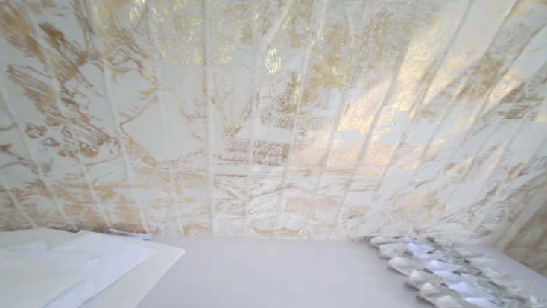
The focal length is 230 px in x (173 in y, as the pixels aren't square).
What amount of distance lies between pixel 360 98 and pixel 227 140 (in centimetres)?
22.2

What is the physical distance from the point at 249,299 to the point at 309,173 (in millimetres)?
289

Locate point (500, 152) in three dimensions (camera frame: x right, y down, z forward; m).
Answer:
(0.484, -0.003, 0.473)

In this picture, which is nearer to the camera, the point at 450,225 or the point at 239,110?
the point at 239,110

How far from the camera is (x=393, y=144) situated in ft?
1.37

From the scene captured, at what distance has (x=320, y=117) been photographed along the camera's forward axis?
1.237ft

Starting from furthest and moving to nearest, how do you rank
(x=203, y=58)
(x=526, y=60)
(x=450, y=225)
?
(x=450, y=225)
(x=526, y=60)
(x=203, y=58)

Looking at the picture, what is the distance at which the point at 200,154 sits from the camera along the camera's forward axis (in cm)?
40.2

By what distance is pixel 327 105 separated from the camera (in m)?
0.37

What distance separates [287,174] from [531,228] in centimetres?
74.2

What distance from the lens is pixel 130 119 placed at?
1.231 feet

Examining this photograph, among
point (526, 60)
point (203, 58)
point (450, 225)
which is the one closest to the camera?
point (203, 58)

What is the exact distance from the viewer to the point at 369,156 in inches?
16.63

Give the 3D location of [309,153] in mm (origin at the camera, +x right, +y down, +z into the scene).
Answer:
(62, 1, 404)

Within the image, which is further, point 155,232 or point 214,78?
point 155,232

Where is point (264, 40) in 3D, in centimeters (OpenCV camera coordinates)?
(-0.9, -19.2, 34.4)

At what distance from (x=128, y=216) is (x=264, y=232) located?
276mm

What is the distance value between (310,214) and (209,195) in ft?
0.70

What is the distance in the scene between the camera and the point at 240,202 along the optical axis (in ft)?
1.48

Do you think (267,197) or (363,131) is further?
(267,197)

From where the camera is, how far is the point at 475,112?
1.357 ft

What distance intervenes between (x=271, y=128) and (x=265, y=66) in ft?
0.35

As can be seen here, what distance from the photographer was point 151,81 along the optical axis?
0.36 meters
